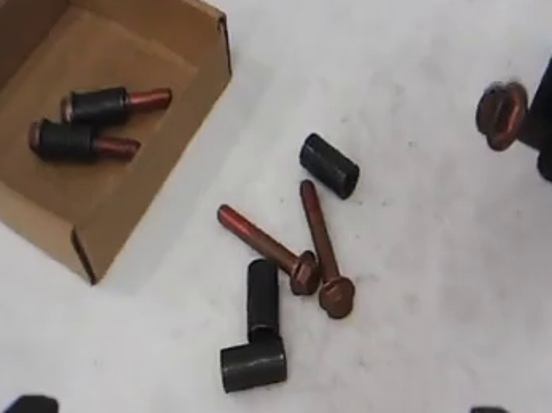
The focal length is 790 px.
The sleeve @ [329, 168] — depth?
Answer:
Around 0.407 m.
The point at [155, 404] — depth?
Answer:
Around 0.360 m.
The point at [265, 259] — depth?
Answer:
Around 0.390 m.
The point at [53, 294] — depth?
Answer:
Around 0.404 m.
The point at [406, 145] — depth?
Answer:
Around 0.433 m.
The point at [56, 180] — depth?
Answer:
Around 0.433 m.
